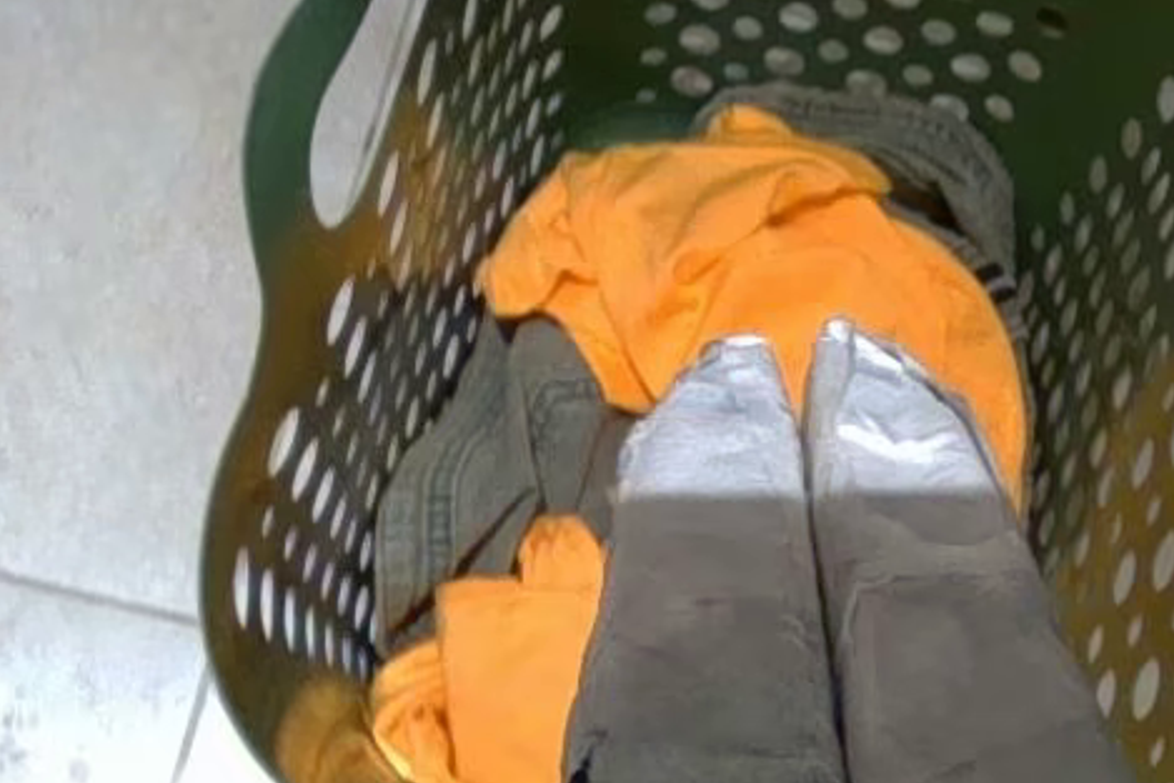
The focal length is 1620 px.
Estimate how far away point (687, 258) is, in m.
0.64
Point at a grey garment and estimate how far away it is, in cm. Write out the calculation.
Pixel: (506, 464)
Opposite edges: (407, 647), (584, 363)
Span in pixels = sqrt((584 - 407)^2 + (647 - 363)^2) = 335 px
Real span ≈ 13.2 cm
Distance from the camera = focal length * real span / span in pixels = 1620 * 13.2 / 335 = 63.8 cm
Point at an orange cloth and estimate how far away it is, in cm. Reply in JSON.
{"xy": [707, 238], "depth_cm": 63.6}
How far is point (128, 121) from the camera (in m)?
0.78
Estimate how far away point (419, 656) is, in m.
0.60
